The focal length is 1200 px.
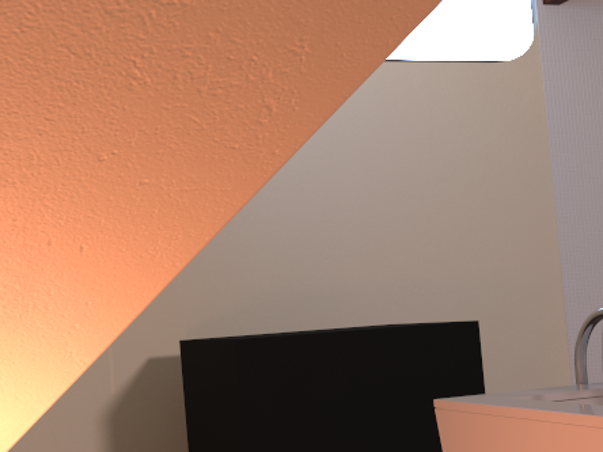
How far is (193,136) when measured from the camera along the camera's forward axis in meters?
1.15

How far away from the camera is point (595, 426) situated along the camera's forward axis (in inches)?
67.3

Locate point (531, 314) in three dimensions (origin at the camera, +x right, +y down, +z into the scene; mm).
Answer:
(1048, 402, 5424)

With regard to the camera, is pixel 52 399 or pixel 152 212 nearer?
pixel 152 212

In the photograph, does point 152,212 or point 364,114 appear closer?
point 152,212

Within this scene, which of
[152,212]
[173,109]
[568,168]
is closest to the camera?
[173,109]

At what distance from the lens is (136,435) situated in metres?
4.82

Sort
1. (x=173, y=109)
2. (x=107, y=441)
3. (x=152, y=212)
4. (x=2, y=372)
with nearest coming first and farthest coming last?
(x=173, y=109)
(x=152, y=212)
(x=2, y=372)
(x=107, y=441)

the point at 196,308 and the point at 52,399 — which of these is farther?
the point at 196,308

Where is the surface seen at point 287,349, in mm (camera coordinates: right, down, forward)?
(-45, 400, 3885)

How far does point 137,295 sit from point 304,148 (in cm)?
383

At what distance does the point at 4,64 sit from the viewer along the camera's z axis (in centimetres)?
102

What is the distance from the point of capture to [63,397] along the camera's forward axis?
4.75 metres

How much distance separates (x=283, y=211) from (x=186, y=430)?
1059 millimetres

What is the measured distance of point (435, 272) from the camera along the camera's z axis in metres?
5.30

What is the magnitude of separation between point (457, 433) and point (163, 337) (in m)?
2.86

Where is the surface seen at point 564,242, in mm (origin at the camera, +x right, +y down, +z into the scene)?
(1215, 75, 5512)

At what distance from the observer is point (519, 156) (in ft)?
18.0

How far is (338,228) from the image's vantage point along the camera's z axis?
5.18 meters

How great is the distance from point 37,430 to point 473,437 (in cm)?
297

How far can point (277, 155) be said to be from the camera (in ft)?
3.95

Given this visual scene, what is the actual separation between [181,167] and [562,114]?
4.62 m

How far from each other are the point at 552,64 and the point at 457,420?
12.3 feet
